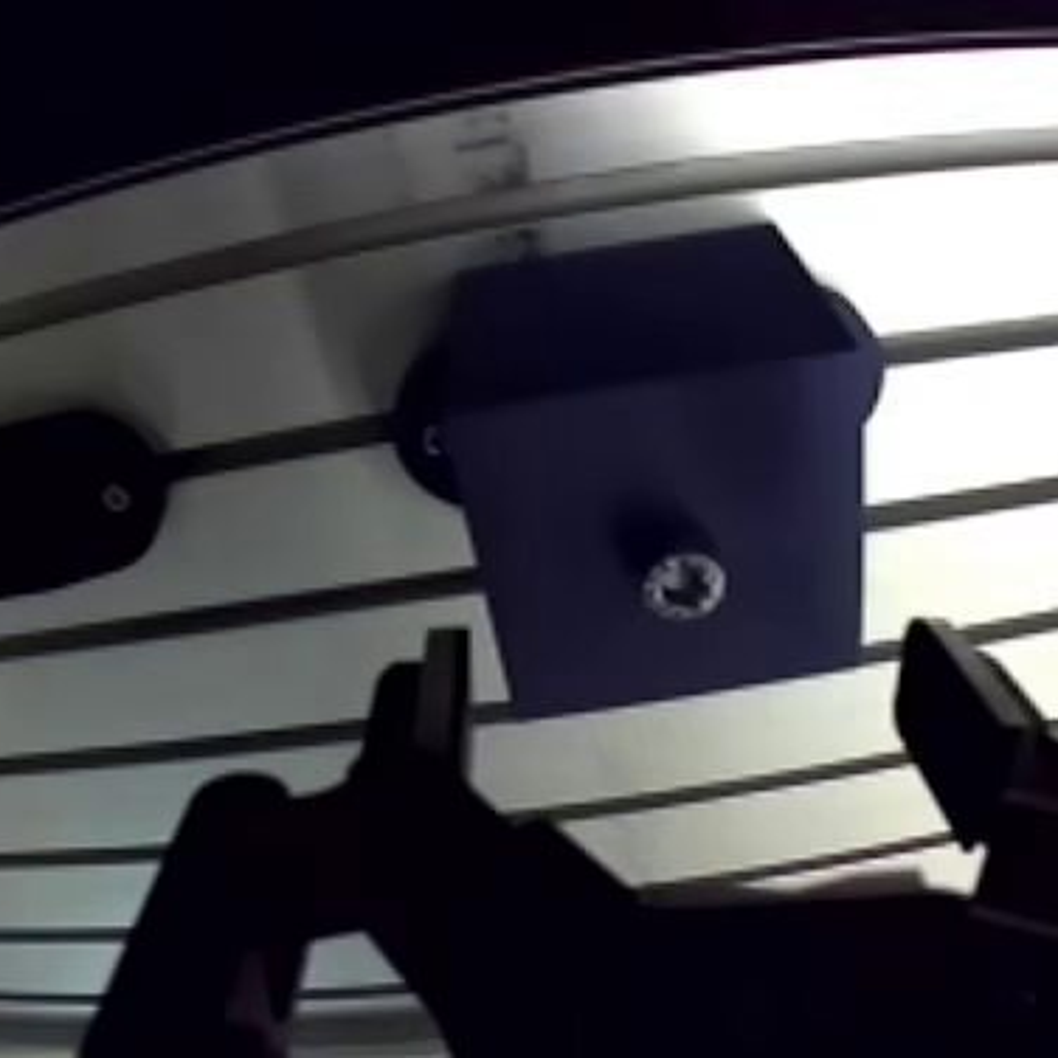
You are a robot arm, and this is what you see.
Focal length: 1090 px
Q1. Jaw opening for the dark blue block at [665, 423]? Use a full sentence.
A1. Edge to edge, the dark blue block at [665, 423] spans 7.6cm.

